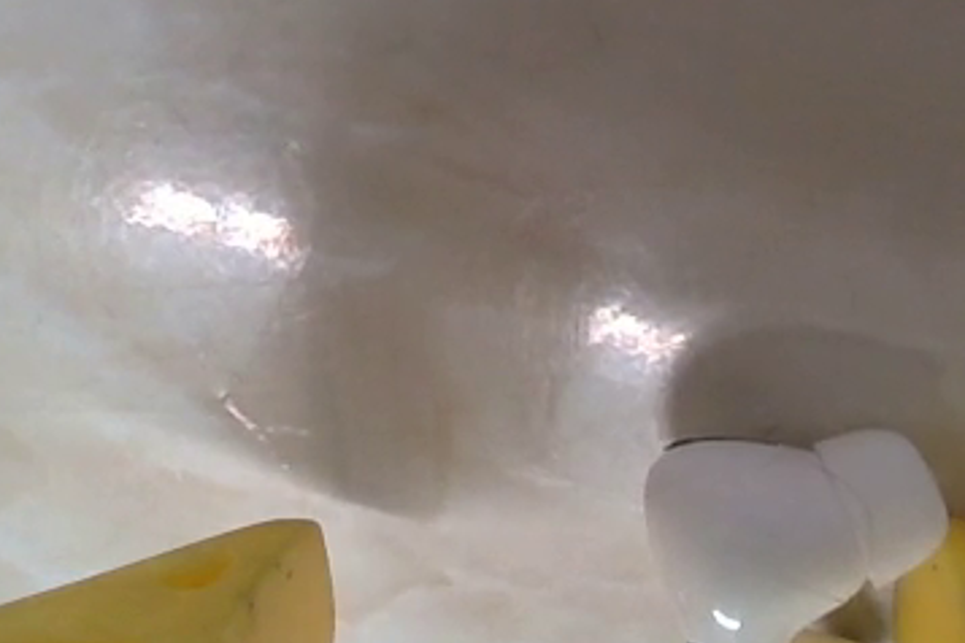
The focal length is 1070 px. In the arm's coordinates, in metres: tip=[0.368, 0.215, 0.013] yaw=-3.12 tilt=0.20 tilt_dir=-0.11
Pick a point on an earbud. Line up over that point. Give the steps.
Earbud: pixel (782, 552)
Where the gripper would land: (619, 546)
Error right in the image ≈ 0.013 m
Error up in the image ≈ 0.013 m
Image right, in the arm's axes = (cos(yaw), sin(yaw)) = (cos(-3.12), sin(-3.12)) = (-1.000, -0.022)
Image up, in the arm's axes = (-sin(yaw), cos(yaw)) = (0.022, -1.000)
Move = error right × image right + error up × image up = 0.013 × (-1.000, -0.022) + 0.013 × (0.022, -1.000) = (-0.013, -0.013) m
Target = tip + move = (0.368, 0.215) + (-0.013, -0.013) = (0.355, 0.202) m
Length of the move = √((-0.013)² + (-0.013)²) = 0.018 m
Lined up already (within 0.02 m)? 0.018 < 0.02, so yes
